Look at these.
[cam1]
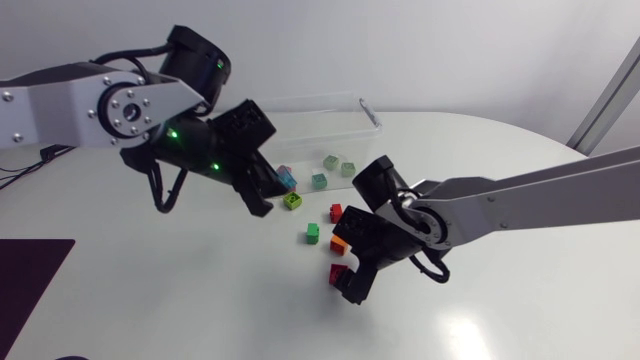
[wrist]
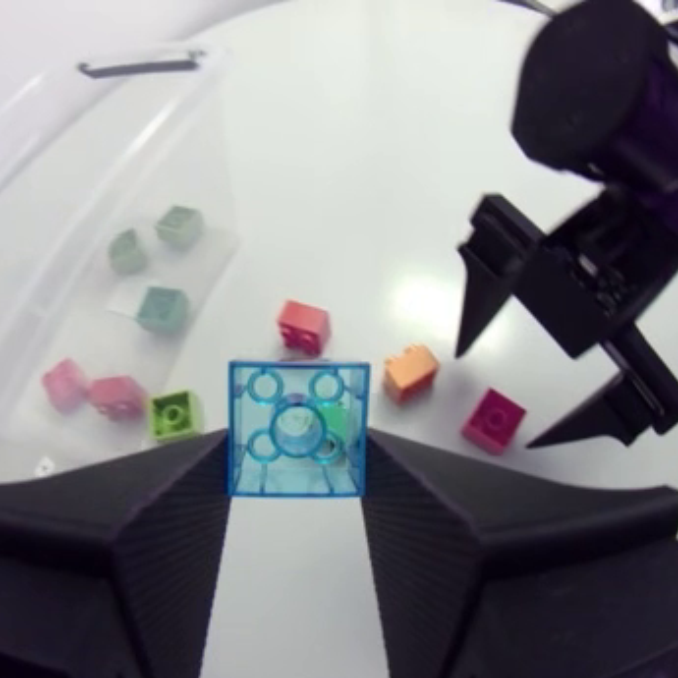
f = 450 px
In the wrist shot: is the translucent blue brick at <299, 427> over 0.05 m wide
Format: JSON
{"value": false}
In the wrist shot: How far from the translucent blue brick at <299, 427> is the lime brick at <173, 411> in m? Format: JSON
{"value_m": 0.220}
